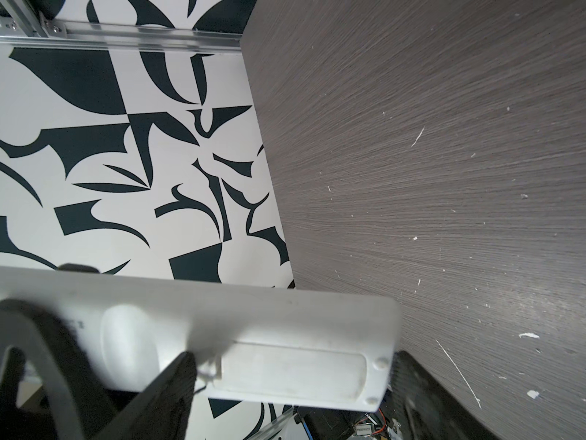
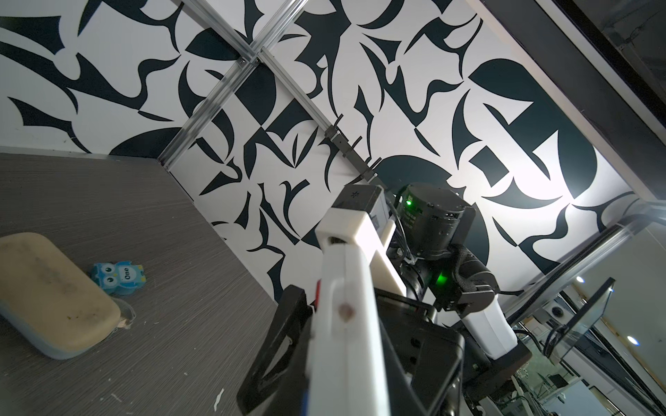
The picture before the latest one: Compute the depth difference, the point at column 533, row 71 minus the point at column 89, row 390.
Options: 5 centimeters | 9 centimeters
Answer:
9 centimeters
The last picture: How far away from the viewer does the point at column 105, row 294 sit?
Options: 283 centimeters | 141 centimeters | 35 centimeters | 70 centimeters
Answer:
35 centimeters
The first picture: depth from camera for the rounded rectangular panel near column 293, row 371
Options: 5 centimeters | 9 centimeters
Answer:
9 centimeters
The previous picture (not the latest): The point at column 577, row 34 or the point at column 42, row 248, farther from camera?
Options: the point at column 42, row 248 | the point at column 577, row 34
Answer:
the point at column 42, row 248
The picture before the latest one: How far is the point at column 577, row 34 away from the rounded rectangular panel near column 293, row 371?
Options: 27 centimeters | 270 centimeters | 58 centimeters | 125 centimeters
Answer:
27 centimeters
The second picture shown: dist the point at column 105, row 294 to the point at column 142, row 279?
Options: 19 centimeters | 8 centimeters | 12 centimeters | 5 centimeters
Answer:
8 centimeters
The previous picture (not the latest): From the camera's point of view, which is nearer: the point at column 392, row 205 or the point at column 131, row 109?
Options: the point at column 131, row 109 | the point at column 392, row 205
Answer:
the point at column 392, row 205
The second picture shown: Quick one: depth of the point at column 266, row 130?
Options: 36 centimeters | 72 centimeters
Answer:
72 centimeters
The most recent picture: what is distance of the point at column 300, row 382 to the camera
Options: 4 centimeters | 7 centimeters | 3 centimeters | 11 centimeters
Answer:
7 centimeters
